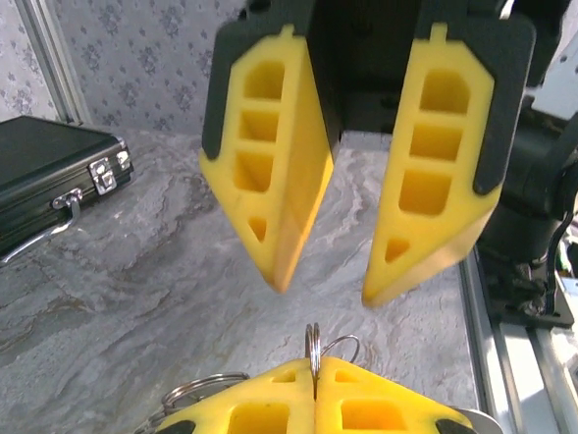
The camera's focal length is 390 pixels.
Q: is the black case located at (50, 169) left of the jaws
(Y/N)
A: Y
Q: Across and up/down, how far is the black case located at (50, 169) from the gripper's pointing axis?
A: 28.3 centimetres left, 4.1 centimetres down
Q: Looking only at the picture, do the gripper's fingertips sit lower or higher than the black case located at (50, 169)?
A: lower
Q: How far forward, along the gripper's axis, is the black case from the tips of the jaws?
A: 33.2 centimetres
